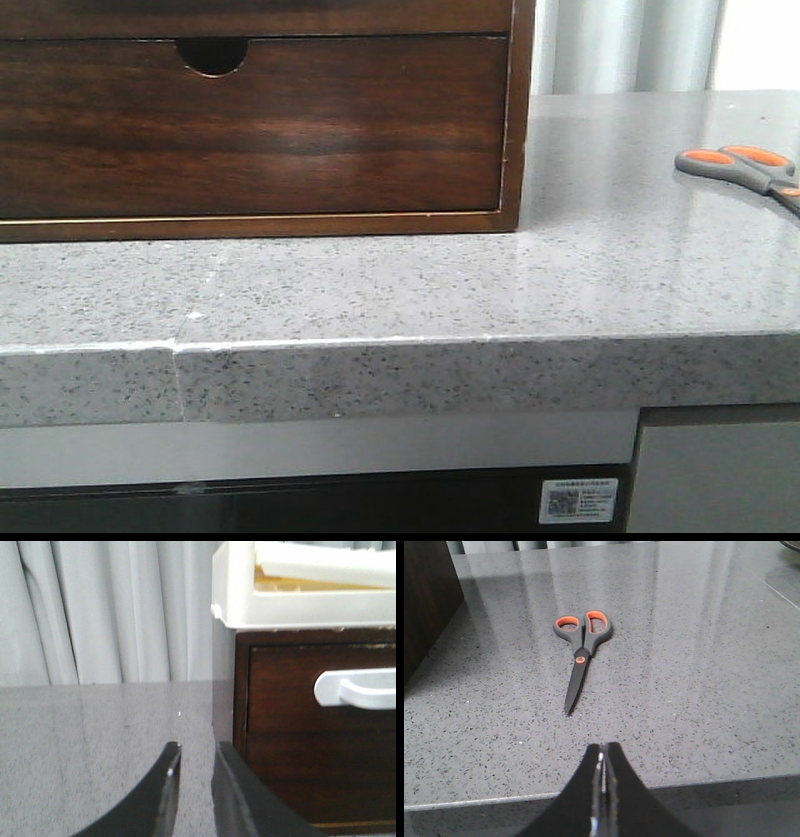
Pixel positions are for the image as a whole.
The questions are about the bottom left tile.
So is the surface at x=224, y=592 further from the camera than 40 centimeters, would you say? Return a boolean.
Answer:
false
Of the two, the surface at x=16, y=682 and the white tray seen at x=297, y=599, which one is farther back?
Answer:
surface at x=16, y=682
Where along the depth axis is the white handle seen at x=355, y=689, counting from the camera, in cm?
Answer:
25
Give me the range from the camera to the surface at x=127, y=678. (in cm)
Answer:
81
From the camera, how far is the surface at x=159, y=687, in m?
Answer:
0.76
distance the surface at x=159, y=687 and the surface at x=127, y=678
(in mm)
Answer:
107
